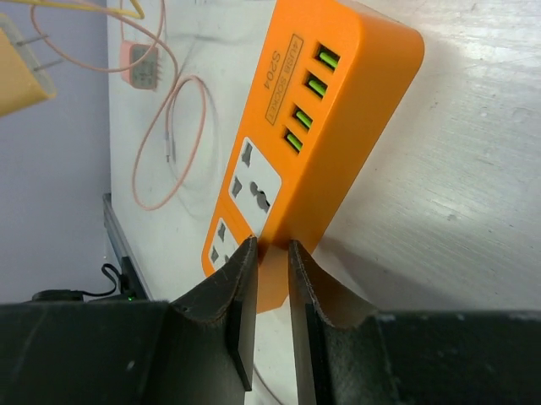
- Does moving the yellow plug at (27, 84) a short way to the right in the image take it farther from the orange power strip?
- no
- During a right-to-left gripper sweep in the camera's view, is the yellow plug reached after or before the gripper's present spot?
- after
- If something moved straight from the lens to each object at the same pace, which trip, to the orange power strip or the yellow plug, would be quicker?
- the orange power strip
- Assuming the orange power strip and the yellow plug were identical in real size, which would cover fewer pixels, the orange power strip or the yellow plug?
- the yellow plug
